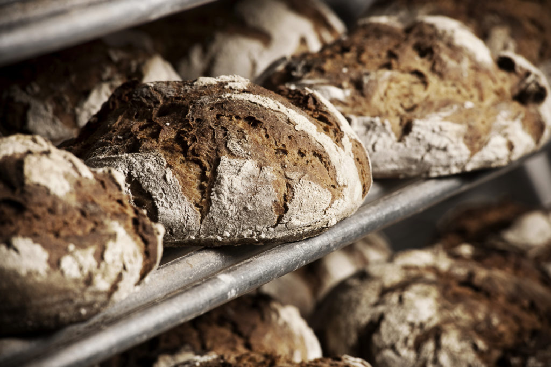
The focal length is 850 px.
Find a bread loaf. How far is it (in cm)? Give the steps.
Location: (230, 160)
Edge pixels: (66, 145), (368, 182)
Size in pixels = √((368 - 66)² + (182 - 145)²) = 304 px
True size ≈ 24.0 cm
Depth = focal length · true size / size in pixels = 850 · 24.0 / 304 = 67.1 cm
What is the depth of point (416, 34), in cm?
85.9
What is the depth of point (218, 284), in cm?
63.8
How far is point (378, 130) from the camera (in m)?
0.783
